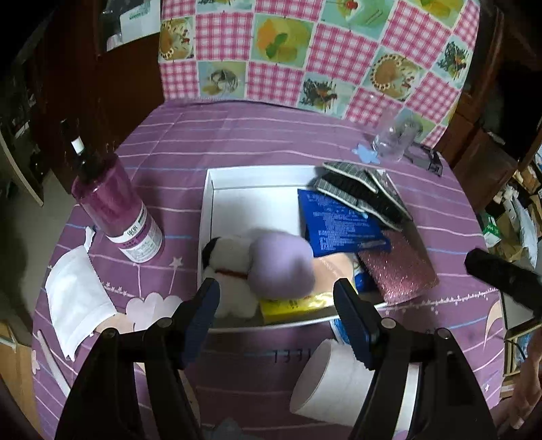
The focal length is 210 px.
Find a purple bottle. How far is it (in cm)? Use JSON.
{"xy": [102, 188], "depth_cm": 12.1}
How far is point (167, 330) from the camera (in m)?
0.068
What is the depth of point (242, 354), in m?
0.177
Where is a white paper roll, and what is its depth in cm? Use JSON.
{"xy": [332, 387], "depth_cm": 11.6}
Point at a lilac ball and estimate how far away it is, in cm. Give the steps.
Position in the image: (281, 272)
Edges: (281, 232), (281, 299)
Size in pixels = 299 - 232 = 67 px
Real size ≈ 6.2 cm
Distance = focal length · real size / size in pixels = 210 · 6.2 / 67 = 19.4 cm
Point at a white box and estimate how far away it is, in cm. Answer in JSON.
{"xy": [245, 200], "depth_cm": 28.0}
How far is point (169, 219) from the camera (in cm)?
25.7
